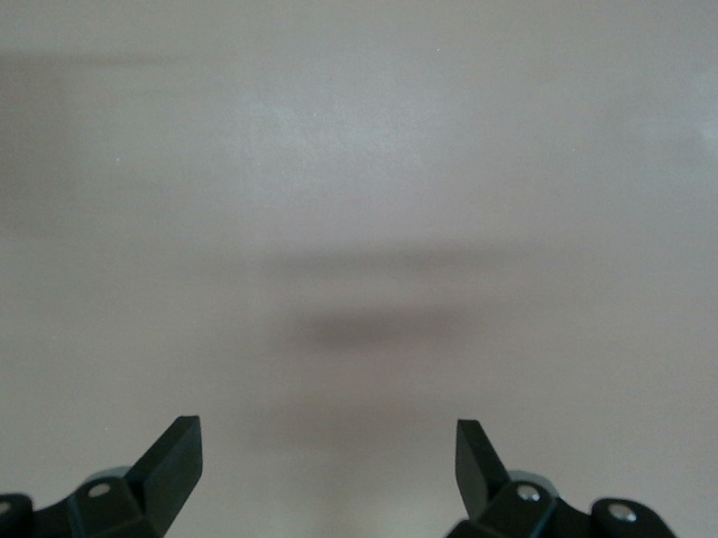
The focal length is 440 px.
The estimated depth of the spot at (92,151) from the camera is 20 inches.
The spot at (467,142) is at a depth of 20 inches.
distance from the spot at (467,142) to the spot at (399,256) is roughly 6 inches
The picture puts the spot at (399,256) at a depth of 21 inches.
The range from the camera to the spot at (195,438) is 6 inches.
